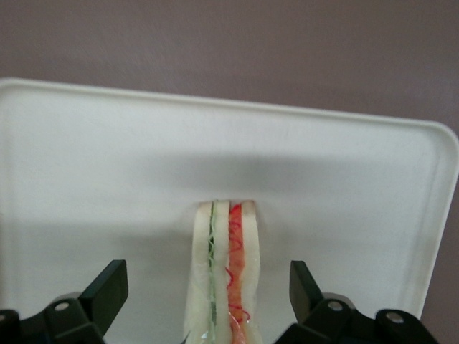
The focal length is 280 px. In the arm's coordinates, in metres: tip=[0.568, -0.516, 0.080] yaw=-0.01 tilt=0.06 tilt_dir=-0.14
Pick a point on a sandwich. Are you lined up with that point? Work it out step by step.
Sandwich: at (228, 276)
Going straight down, the gripper lands at: (211, 240)
Error right in the picture ≈ 0.011 m
Error up in the picture ≈ -0.020 m
Picture right, in the arm's axes = (cos(yaw), sin(yaw)) = (cos(-0.01), sin(-0.01)) = (1.000, -0.010)
Picture up, in the arm's axes = (-sin(yaw), cos(yaw)) = (0.010, 1.000)
Move = error right × picture right + error up × picture up = 0.011 × (1.000, -0.010) + (-0.020) × (0.010, 1.000) = (0.011, -0.020) m
Target = tip + move = (0.568, -0.516) + (0.011, -0.020) = (0.579, -0.536) m
Distance to move = √(0.011² + (-0.020)²) = 0.023 m
Lined up (within 0.02 m)? 0.023 ≥ 0.02, so no
